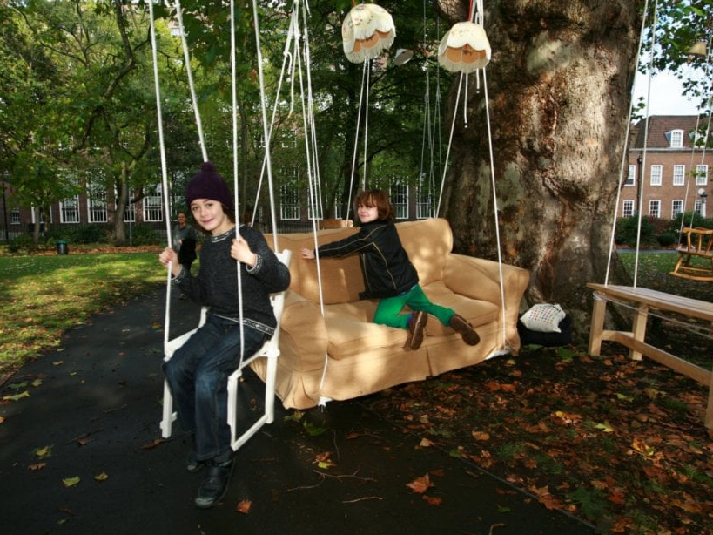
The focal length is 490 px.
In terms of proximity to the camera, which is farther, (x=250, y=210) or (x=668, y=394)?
(x=250, y=210)

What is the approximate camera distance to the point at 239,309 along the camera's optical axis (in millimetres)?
2592

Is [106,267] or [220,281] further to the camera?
[106,267]

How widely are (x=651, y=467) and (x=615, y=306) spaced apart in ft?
8.44

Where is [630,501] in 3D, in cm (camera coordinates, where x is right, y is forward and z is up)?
(133, 242, -113)

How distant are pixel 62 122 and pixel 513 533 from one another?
799 centimetres

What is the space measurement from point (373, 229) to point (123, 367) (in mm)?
2673

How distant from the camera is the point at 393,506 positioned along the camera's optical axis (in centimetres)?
237

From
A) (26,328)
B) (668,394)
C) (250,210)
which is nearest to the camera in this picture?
(668,394)

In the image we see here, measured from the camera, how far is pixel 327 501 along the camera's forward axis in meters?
2.40

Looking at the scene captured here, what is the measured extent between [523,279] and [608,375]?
1.04m

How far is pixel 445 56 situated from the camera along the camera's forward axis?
13.2ft

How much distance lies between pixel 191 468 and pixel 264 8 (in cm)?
915

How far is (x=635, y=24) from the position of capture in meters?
5.02

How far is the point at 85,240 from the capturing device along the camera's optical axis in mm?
25269

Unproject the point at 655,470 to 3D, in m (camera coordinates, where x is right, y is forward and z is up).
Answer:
(1.62, 2.72, -1.10)

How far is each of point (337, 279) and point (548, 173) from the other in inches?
91.5

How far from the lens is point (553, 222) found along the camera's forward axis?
4.93 metres

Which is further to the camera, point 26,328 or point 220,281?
point 26,328

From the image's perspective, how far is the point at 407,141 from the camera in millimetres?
15129

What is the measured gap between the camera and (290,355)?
3.28 m

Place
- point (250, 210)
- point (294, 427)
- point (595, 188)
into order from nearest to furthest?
point (294, 427), point (595, 188), point (250, 210)

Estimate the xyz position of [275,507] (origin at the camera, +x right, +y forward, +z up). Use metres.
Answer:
(-0.39, 2.34, -1.15)
